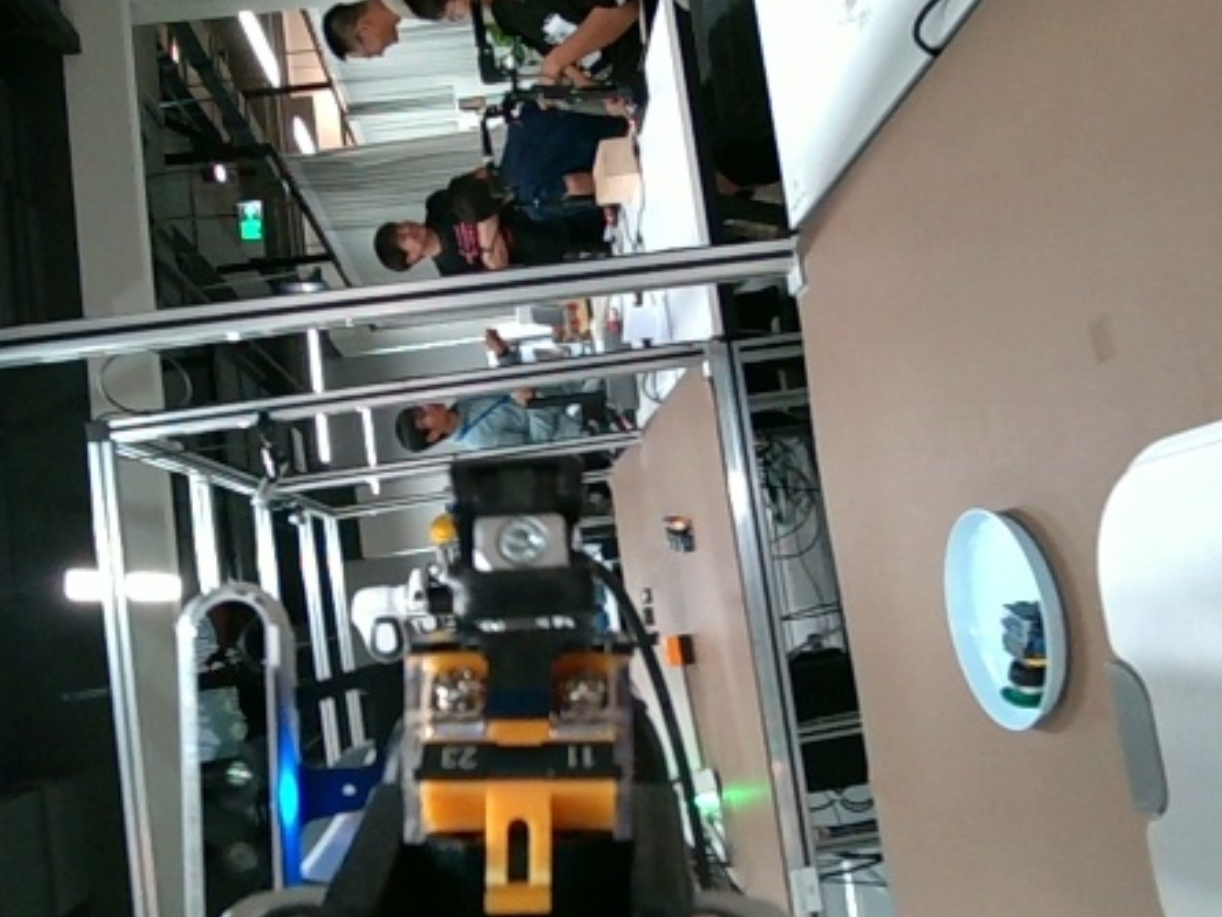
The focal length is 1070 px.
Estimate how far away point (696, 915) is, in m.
0.12
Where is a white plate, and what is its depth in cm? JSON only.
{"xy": [995, 564], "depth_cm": 89.4}
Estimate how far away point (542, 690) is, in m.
0.15
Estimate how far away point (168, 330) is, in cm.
136.0
